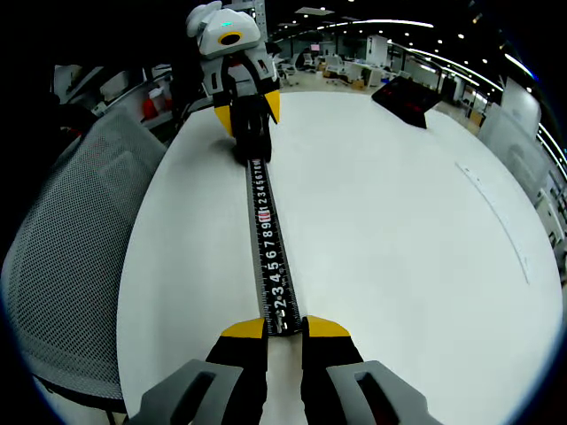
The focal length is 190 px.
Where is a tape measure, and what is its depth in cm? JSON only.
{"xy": [275, 282], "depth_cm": 13.5}
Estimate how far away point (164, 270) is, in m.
0.15
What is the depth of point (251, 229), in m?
0.17
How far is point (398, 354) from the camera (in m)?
0.10
